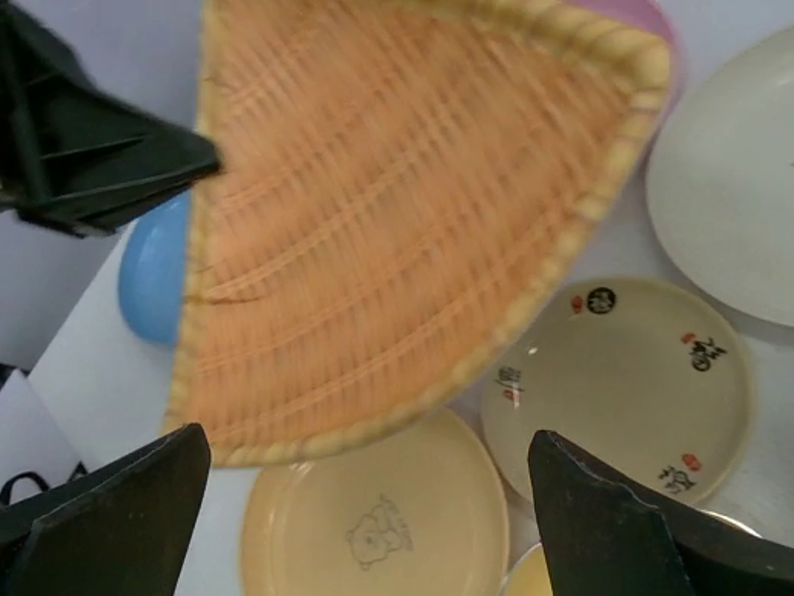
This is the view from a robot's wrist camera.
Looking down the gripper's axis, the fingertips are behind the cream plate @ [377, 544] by 86 millimetres.
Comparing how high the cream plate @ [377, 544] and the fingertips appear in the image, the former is lower.
